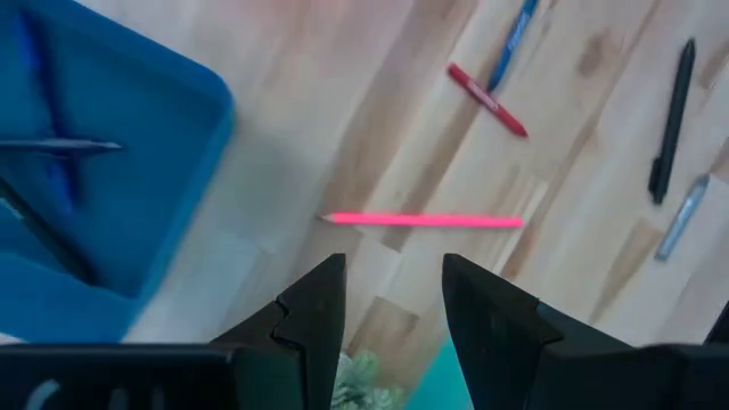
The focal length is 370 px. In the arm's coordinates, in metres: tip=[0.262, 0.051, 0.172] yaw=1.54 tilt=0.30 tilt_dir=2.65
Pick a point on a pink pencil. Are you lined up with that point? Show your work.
Pink pencil: pixel (343, 218)
Spot straight below the gripper: (348, 214)
Offset right in the image ≈ -0.004 m
Offset up in the image ≈ -0.003 m
Image right, in the arm's axes = (cos(yaw), sin(yaw)) = (cos(1.54), sin(1.54)) = (0.031, 1.000)
Image up, in the arm's axes = (-sin(yaw), cos(yaw)) = (-1.000, 0.031)
Move = offset right * image right + offset up * image up = -0.004 * (0.031, 1.000) + (-0.003) * (-1.000, 0.031) = (0.003, -0.004) m
Goal = tip + move = (0.262, 0.051) + (0.003, -0.004) = (0.265, 0.047) m
Distance to move = sqrt(0.003^2 + (-0.004)^2) = 0.005 m
Lined up (within 0.02 m)? 0.005 < 0.02, so yes
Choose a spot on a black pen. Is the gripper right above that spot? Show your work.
Black pen: pixel (664, 161)
Spot straight below the gripper: (348, 214)
Offset right in the image ≈ 0.283 m
Offset up in the image ≈ 0.044 m
Image right, in the arm's axes = (cos(yaw), sin(yaw)) = (cos(1.54), sin(1.54)) = (0.031, 1.000)
Image up, in the arm's axes = (-sin(yaw), cos(yaw)) = (-1.000, 0.031)
Move = offset right * image right + offset up * image up = 0.283 * (0.031, 1.000) + 0.044 * (-1.000, 0.031) = (-0.035, 0.284) m
Goal = tip + move = (0.262, 0.051) + (-0.035, 0.284) = (0.227, 0.335) m
Distance to move = sqrt((-0.035)^2 + 0.284^2) = 0.286 m
Lined up (within 0.02 m)? 0.286 >= 0.02, so no
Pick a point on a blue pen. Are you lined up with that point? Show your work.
Blue pen: pixel (517, 30)
Spot straight below the gripper: (348, 214)
Offset right in the image ≈ 0.138 m
Offset up in the image ≈ 0.147 m
Image right, in the arm's axes = (cos(yaw), sin(yaw)) = (cos(1.54), sin(1.54)) = (0.031, 1.000)
Image up, in the arm's axes = (-sin(yaw), cos(yaw)) = (-1.000, 0.031)
Move = offset right * image right + offset up * image up = 0.138 * (0.031, 1.000) + 0.147 * (-1.000, 0.031) = (-0.143, 0.143) m
Goal = tip + move = (0.262, 0.051) + (-0.143, 0.143) = (0.119, 0.194) m
Distance to move = sqrt((-0.143)^2 + 0.143^2) = 0.202 m
Lined up (within 0.02 m)? 0.202 >= 0.02, so no
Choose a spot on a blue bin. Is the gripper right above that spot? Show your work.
Blue bin: pixel (145, 100)
Spot straight below the gripper: (348, 214)
Offset right in the image ≈ -0.148 m
Offset up in the image ≈ 0.085 m
Image right, in the arm's axes = (cos(yaw), sin(yaw)) = (cos(1.54), sin(1.54)) = (0.031, 1.000)
Image up, in the arm's axes = (-sin(yaw), cos(yaw)) = (-1.000, 0.031)
Move = offset right * image right + offset up * image up = -0.148 * (0.031, 1.000) + 0.085 * (-1.000, 0.031) = (-0.090, -0.145) m
Goal = tip + move = (0.262, 0.051) + (-0.090, -0.145) = (0.172, -0.094) m
Distance to move = sqrt((-0.090)^2 + (-0.145)^2) = 0.171 m
Lined up (within 0.02 m)? 0.171 >= 0.02, so no
